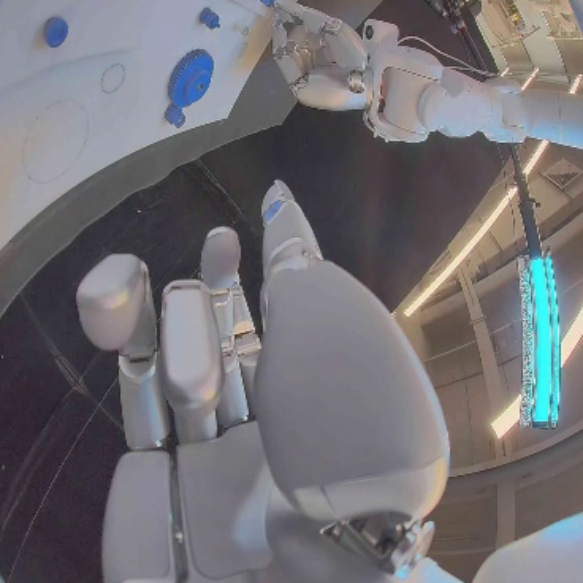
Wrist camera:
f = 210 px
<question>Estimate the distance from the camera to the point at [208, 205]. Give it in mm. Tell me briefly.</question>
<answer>I'd estimate 854 mm.</answer>
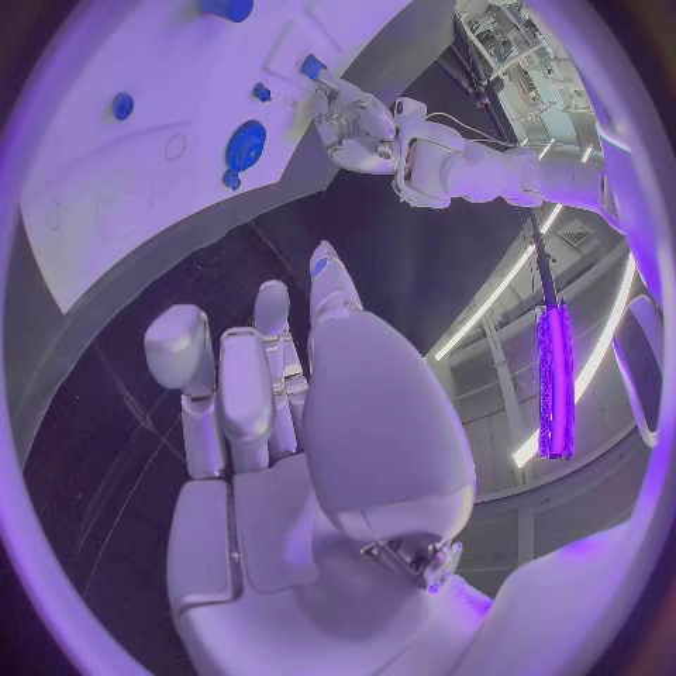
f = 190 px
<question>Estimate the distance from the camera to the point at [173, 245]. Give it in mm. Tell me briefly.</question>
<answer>I'd estimate 203 mm.</answer>
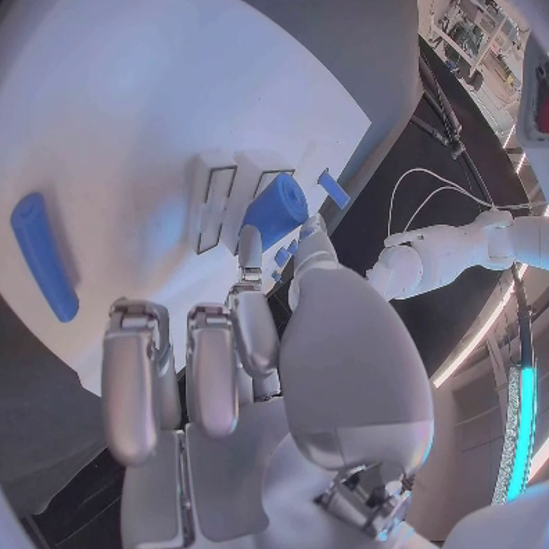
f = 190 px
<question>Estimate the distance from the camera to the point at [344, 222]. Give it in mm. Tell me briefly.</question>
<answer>I'd estimate 720 mm.</answer>
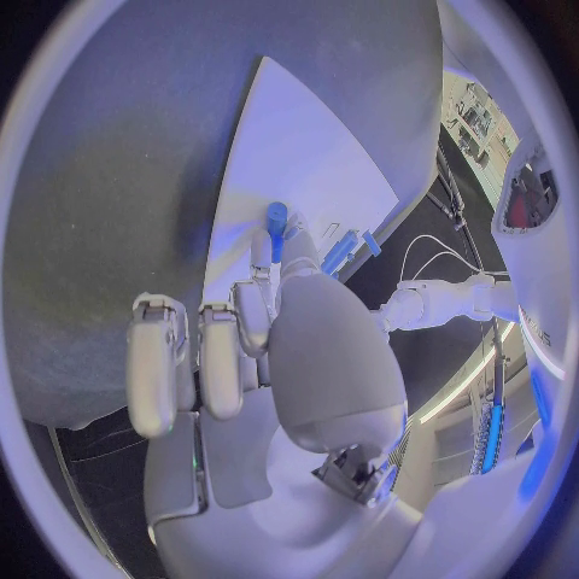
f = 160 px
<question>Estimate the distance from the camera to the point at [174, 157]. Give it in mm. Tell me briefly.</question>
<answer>I'd estimate 51 mm.</answer>
